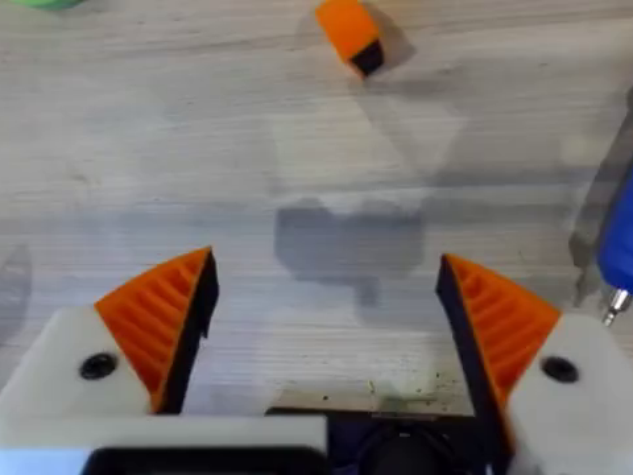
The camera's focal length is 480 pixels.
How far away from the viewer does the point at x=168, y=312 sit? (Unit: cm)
Maybe 14.1 cm.
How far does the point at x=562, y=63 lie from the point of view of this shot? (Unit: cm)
About 27.4 cm from the camera.
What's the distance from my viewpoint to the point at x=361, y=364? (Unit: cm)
About 34.3 cm.
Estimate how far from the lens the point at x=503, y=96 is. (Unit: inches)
It's 11.2 in away.
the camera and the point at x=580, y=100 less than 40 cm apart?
Yep.
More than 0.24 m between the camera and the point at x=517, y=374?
Nope.
